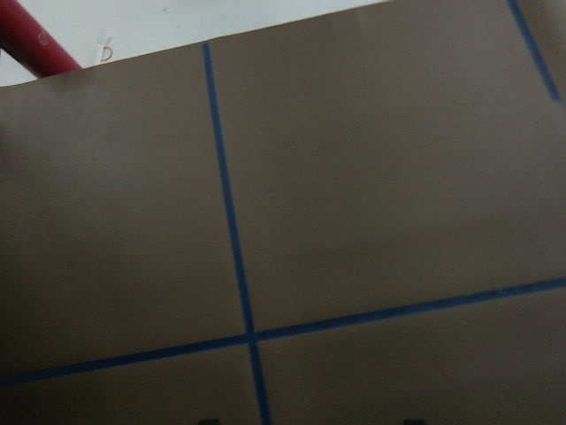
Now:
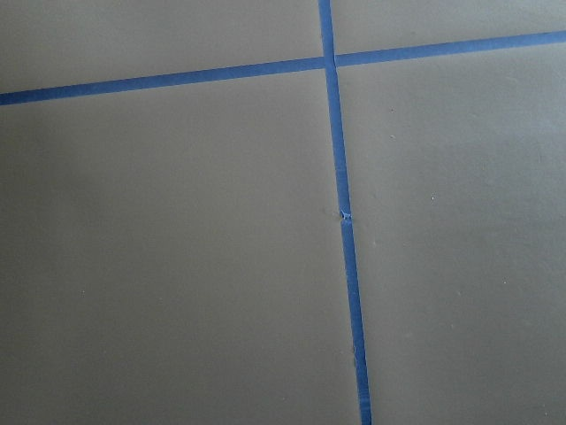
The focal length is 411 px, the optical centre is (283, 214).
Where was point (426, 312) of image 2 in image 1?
out of view
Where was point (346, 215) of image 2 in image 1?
out of view
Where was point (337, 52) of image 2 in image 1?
[257, 329]
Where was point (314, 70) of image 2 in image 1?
[241, 346]
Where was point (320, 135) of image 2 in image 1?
[247, 401]
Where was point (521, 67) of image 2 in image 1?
[409, 332]
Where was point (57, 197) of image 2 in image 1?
out of view
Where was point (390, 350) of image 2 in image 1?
out of view
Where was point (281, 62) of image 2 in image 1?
[214, 340]
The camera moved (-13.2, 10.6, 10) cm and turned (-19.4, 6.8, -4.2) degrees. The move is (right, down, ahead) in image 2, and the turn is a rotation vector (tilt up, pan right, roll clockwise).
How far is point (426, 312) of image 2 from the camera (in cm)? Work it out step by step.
Match in image 1: out of view, so can't triangulate
Depth by eye ≈ 36.7 cm
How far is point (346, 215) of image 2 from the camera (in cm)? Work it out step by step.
Match in image 1: out of view, so can't triangulate
Depth by eye ≈ 36.2 cm
